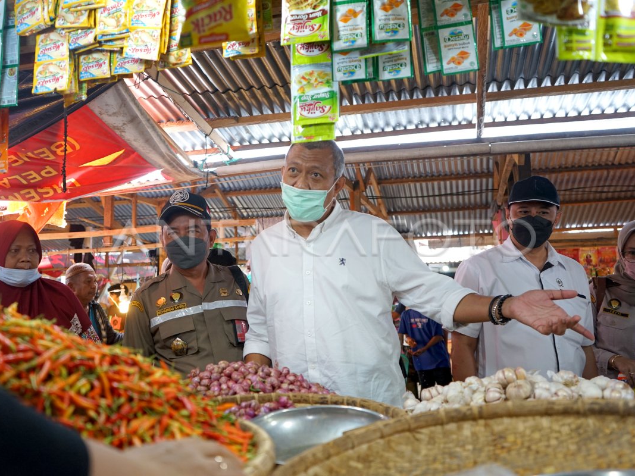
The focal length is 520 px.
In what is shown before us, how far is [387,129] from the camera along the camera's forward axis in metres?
6.00

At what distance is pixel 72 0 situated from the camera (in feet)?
8.85

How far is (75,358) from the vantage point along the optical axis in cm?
110

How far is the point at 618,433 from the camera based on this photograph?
1.33 m

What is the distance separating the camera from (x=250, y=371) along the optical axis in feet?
6.91

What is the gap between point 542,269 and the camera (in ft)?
9.74

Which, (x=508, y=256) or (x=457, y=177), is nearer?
(x=508, y=256)

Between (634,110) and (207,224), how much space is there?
14.9 feet

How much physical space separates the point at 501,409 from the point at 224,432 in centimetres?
73

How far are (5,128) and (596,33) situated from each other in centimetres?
358

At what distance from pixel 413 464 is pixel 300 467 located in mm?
320

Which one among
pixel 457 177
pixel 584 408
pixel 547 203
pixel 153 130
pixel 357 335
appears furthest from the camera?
pixel 457 177

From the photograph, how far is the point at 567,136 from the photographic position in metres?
5.28

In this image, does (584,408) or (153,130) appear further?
(153,130)

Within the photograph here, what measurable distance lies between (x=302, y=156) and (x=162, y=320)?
1.24 metres

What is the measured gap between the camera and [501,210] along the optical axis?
8.32 meters

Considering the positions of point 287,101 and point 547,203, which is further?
point 287,101

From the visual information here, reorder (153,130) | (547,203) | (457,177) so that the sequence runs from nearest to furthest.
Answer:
(547,203), (153,130), (457,177)

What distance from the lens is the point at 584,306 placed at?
9.44ft

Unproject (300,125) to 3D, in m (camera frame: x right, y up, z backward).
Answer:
(-0.08, 0.57, -2.64)

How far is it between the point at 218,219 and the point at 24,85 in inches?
325

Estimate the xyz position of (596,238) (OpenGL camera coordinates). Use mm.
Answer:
(5079, -5, -9394)

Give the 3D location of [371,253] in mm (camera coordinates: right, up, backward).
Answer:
(266, -75, -2545)
